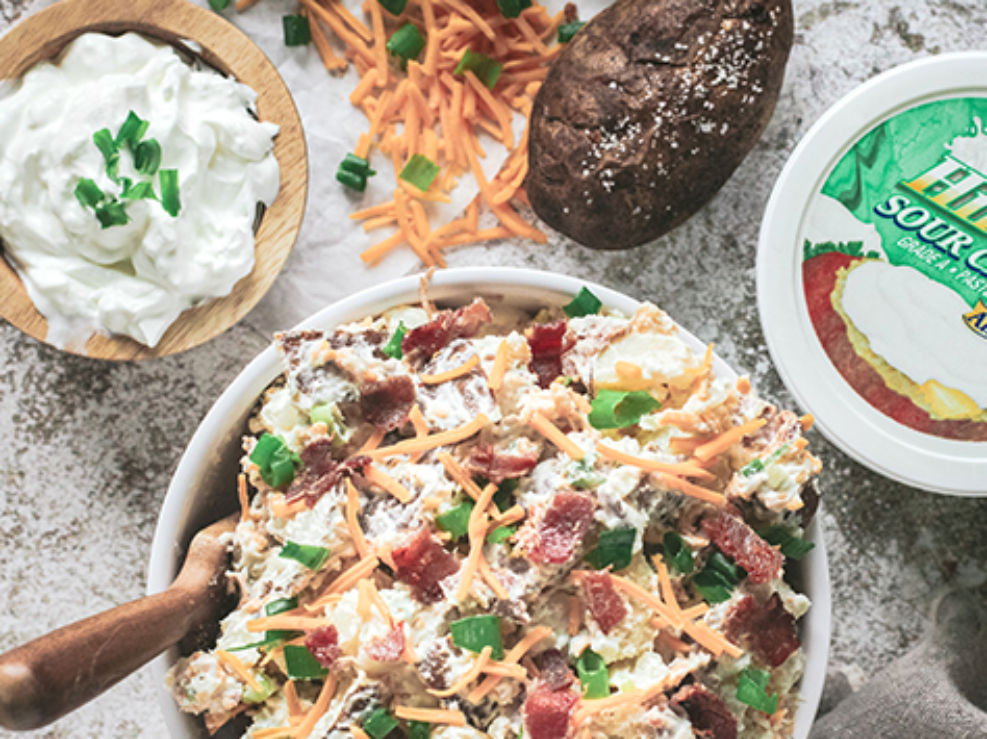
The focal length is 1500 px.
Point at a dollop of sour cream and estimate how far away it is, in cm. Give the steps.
Position in the image: (153, 238)
Endpoints: (103, 329), (144, 38)
Span in pixels = √((144 − 103)² + (329 − 38)²) = 294 px
True span ≈ 8.9 cm
Depth = focal length × true span ÷ span in pixels = 1500 × 8.9 ÷ 294 = 45.4 cm
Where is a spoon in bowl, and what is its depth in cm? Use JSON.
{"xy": [107, 642], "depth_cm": 37.4}
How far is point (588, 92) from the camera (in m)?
0.449
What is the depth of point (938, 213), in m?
0.461
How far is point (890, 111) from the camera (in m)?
0.465
